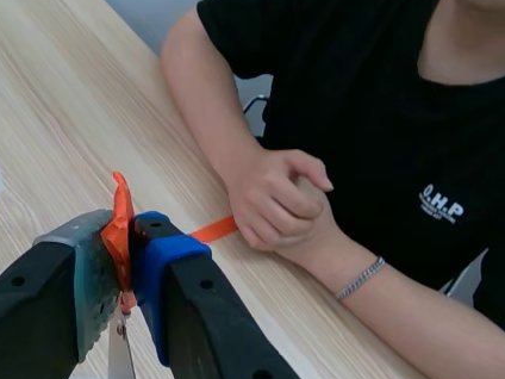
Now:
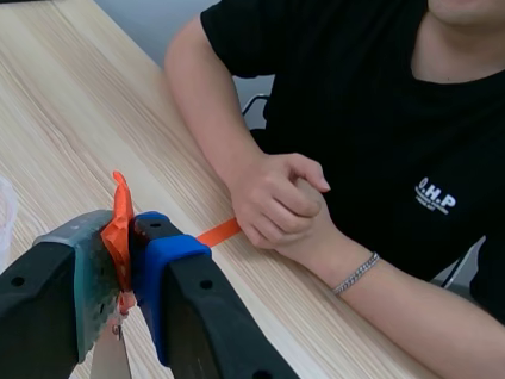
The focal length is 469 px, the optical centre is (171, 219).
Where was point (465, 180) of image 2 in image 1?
[472, 189]
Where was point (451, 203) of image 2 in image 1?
[459, 212]
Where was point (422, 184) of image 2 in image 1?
[427, 191]
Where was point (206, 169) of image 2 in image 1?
[205, 164]
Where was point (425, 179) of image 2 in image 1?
[430, 186]
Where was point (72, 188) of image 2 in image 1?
[62, 175]
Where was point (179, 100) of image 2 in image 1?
[179, 92]
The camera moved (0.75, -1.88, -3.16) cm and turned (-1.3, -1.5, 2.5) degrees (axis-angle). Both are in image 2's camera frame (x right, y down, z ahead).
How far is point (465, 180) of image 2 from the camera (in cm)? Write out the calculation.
In image 1: (472, 189)
Lens distortion: too large to triangulate
Depth by eye ≈ 50.9 cm
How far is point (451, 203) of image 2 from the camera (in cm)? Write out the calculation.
In image 1: (459, 212)
Lens distortion: small
Without the rotation = (459, 212) rotated by (1.3, 1.5, -2.5) degrees = (476, 188)
Parallax in x = 476 − 451 = 25 px
Pixels from centre = 476 − 171 = 305 px
Depth = (focal length × move right − pixels from centre × move ahead) / parallax = (469 × 0.75 − 305 × (-3.16)) / 25 = (351.75 − (-963.8)) / 25 = 1315.55 / 25 = 52.6 cm
